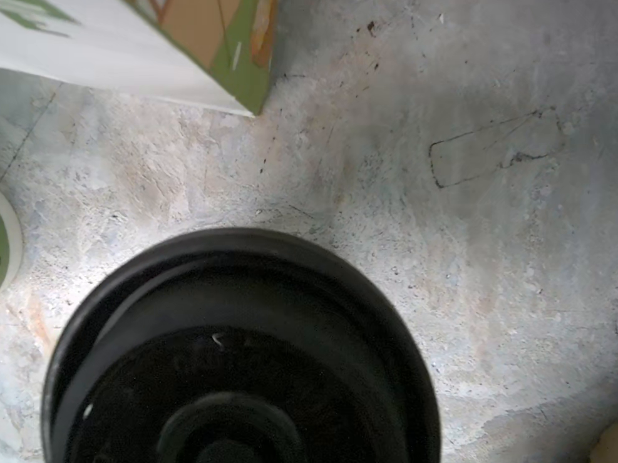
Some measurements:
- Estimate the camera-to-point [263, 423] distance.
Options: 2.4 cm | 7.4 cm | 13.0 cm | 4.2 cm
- 7.4 cm
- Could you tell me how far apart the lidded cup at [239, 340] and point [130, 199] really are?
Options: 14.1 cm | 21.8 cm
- 14.1 cm
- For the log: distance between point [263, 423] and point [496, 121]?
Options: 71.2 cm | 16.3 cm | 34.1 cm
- 16.3 cm
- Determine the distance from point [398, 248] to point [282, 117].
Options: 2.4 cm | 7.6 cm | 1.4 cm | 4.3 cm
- 7.6 cm
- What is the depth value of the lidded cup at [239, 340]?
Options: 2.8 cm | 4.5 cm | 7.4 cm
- 7.4 cm
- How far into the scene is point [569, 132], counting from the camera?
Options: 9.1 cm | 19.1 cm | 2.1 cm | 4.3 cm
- 19.1 cm
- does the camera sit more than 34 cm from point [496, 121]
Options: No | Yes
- No
